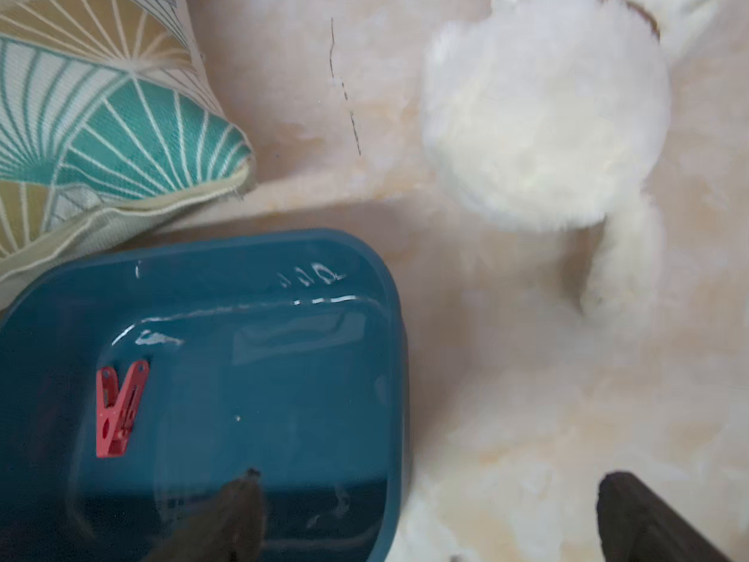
**Question:** If the camera faces along -z, as in OpenGL, which would have the larger z coordinate, the red clothespin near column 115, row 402 or the white plush toy?
A. the red clothespin B. the white plush toy
**Answer:** B

**Question:** Which answer, right or left, is the mistaken side of the gripper where the white plush toy sits in the camera view?
A. right B. left
**Answer:** B

**Question:** Sliding the camera sideways to centre the red clothespin, which way should it move, left or right?
A. left B. right
**Answer:** A

**Question:** Would nudging the white plush toy a little to the left in the camera's view make the gap between the white plush toy and the gripper smaller or larger?
A. larger B. smaller
**Answer:** B

**Question:** Which direction, right or left, do you sweep the red clothespin to get it closer to the gripper, as the camera sees it?
A. right B. left
**Answer:** A

